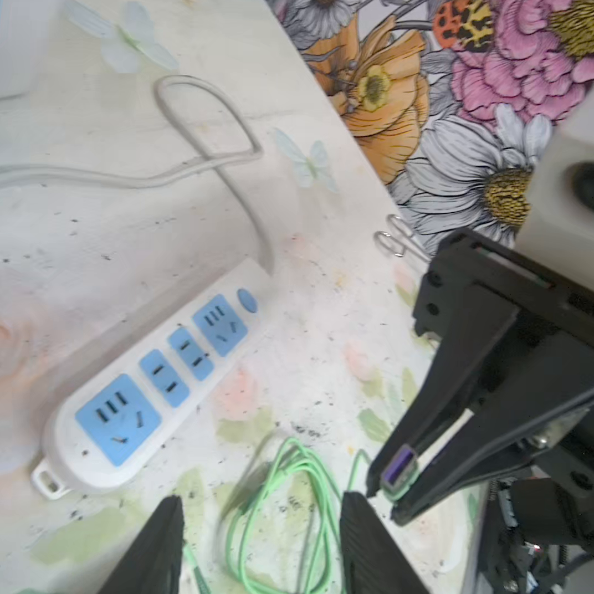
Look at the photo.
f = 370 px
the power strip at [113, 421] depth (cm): 19.7
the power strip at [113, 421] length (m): 0.199
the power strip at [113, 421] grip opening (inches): 2.0
